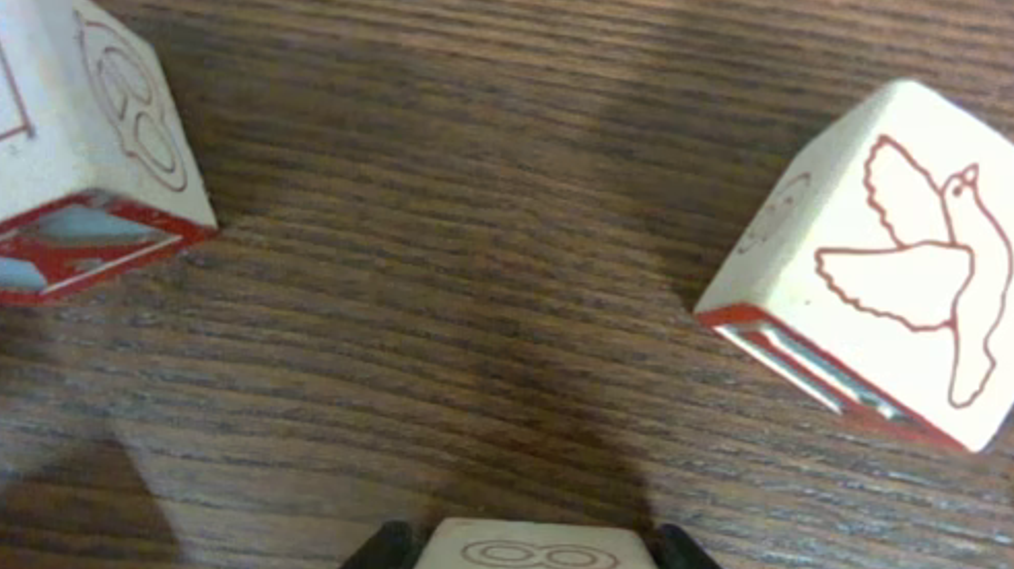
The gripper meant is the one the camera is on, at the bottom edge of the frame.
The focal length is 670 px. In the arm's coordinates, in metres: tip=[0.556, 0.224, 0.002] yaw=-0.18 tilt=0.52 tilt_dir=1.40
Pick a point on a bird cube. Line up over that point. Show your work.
Bird cube: at (916, 264)
Spot straight below the gripper: (526, 558)
Gap right in the picture: about 0.045 m
Gap up in the picture: about 0.039 m
Picture right, in the arm's axes = (cos(yaw), sin(yaw)) = (cos(-0.18), sin(-0.18)) = (0.984, -0.179)
Picture up, in the arm's axes = (-sin(yaw), cos(yaw)) = (0.179, 0.984)
Move = gap right * picture right + gap up * picture up = 0.045 * (0.984, -0.179) + 0.039 * (0.179, 0.984) = (0.051, 0.030) m
Target = tip + move = (0.556, 0.224) + (0.051, 0.030) = (0.607, 0.254) m
Length of the move = sqrt(0.051^2 + 0.030^2) = 0.059 m
Lined up before moving (within 0.02 m)? 0.059 >= 0.02, so no
